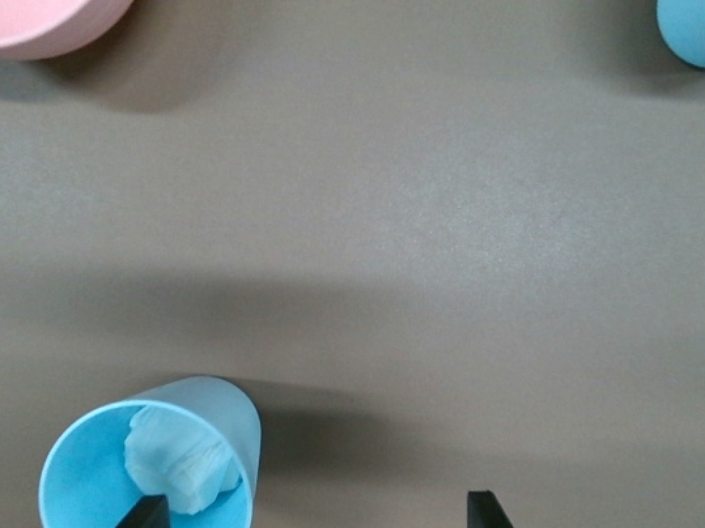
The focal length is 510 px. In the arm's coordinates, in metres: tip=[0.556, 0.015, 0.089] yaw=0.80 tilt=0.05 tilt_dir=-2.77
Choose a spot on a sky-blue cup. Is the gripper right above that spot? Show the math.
Sky-blue cup: pixel (86, 490)
Going straight down, the gripper lands at: (338, 418)
Gap right in the image ≈ -0.103 m
Gap up in the image ≈ -0.018 m
Image right, in the arm's axes = (cos(yaw), sin(yaw)) = (cos(0.80), sin(0.80)) = (0.697, 0.717)
Image up, in the arm's axes = (-sin(yaw), cos(yaw)) = (-0.717, 0.697)
Move = gap right * image right + gap up * image up = -0.103 * (0.697, 0.717) + (-0.018) * (-0.717, 0.697) = (-0.059, -0.086) m
New position = tip + move = (0.556, 0.015) + (-0.059, -0.086) = (0.497, -0.071) m
Length of the move = sqrt((-0.059)^2 + (-0.086)^2) = 0.104 m
Lined up (within 0.02 m)? 0.104 >= 0.02, so no
